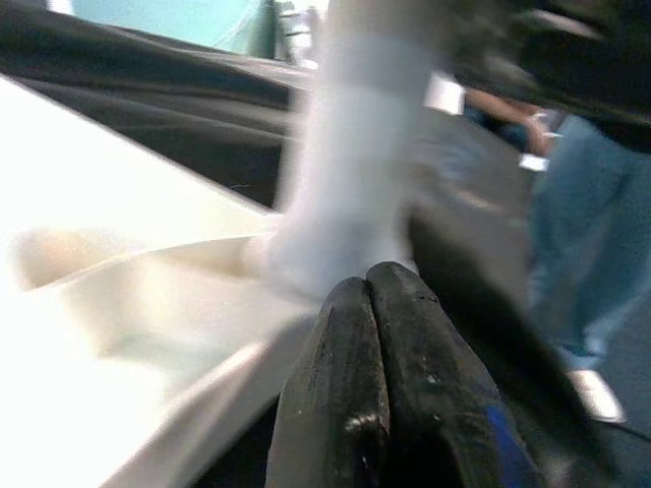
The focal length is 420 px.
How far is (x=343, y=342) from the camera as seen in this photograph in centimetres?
5.9

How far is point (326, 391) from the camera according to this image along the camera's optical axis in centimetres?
5.2

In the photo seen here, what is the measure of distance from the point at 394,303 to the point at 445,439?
24 millimetres

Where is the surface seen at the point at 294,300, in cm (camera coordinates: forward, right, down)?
(10.4, -0.9, 1.4)

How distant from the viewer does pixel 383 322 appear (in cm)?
6.4

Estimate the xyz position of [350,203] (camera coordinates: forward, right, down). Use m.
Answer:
(0.097, 0.005, -0.009)

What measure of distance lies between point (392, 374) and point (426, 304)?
1.7 cm

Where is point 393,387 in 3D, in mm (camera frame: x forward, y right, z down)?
(54, 8, 19)

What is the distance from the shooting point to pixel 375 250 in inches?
3.91

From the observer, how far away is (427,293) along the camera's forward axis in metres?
0.07

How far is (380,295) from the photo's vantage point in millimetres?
72

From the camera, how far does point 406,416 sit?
2.02 inches

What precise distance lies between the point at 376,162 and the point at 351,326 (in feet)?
0.15

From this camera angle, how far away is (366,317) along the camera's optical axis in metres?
0.07

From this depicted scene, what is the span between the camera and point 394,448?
0.05m
